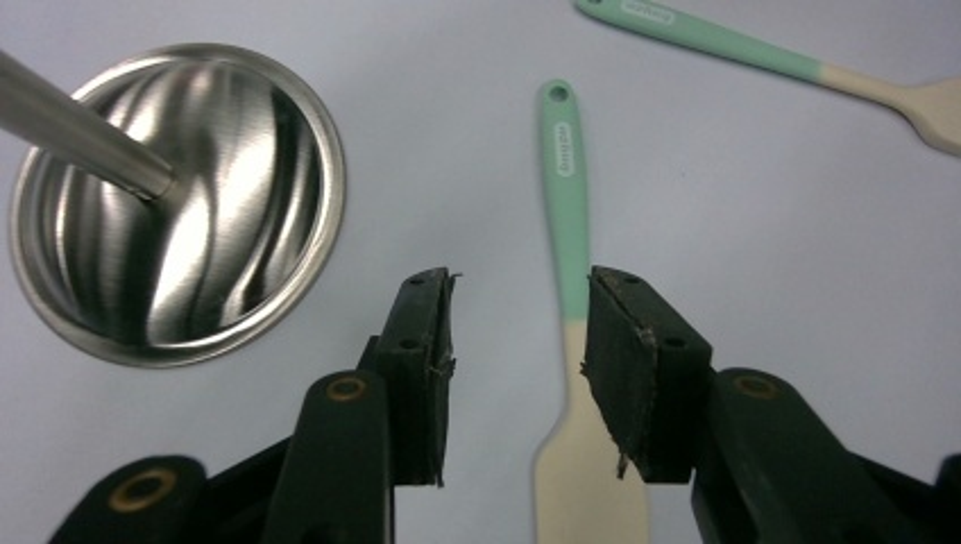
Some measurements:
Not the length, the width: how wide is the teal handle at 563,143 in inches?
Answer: 0.6 inches
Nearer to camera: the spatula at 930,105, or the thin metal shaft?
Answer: the thin metal shaft
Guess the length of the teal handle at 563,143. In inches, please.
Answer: 4.1 inches
